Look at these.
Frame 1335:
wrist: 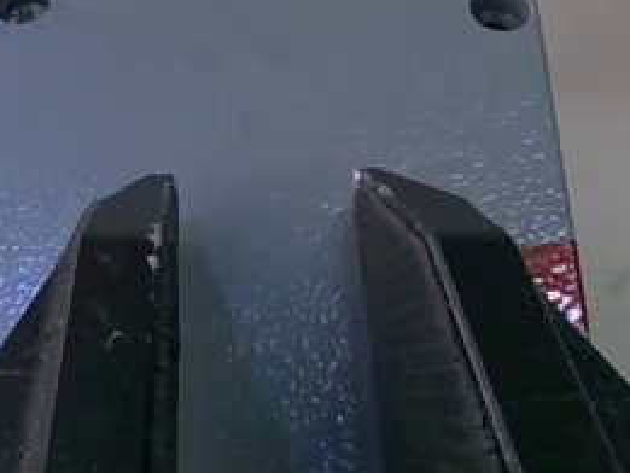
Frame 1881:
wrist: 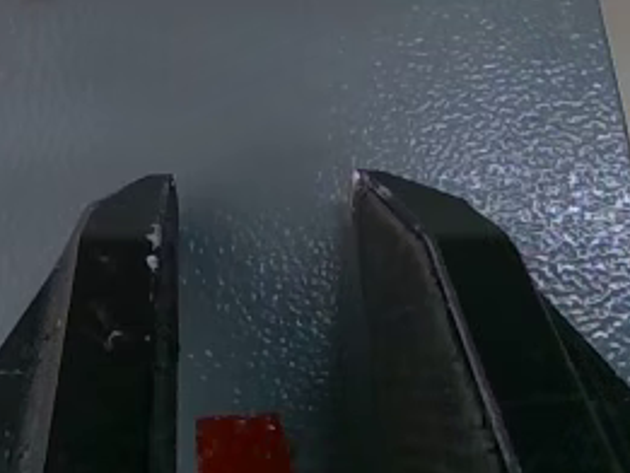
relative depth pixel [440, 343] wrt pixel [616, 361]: -3 cm
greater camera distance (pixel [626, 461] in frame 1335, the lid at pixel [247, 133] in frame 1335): The lid at pixel [247, 133] in frame 1335
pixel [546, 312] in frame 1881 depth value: 7 cm
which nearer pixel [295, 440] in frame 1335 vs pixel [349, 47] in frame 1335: Pixel [295, 440] in frame 1335
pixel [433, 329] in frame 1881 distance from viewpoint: 7 cm
